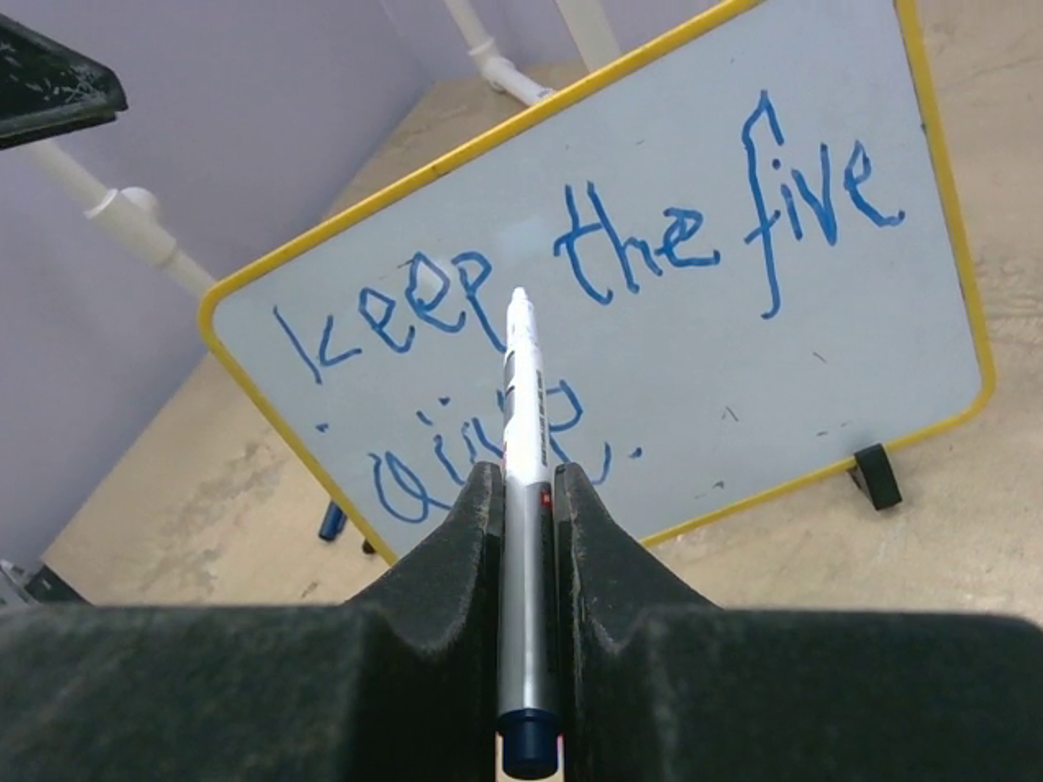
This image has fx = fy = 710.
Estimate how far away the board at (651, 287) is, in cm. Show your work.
Physical size ≈ 29.4 cm
Opposite edges: (281, 433), (950, 170)
Apparent size = √((950 − 281)² + (433 − 170)²) = 719 px
Distance from the camera = focal length × physical size ÷ apparent size = 710 × 29.4 ÷ 719 = 29.0 cm
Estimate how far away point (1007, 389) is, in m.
0.344
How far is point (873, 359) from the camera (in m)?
0.308
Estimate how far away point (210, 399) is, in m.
0.679
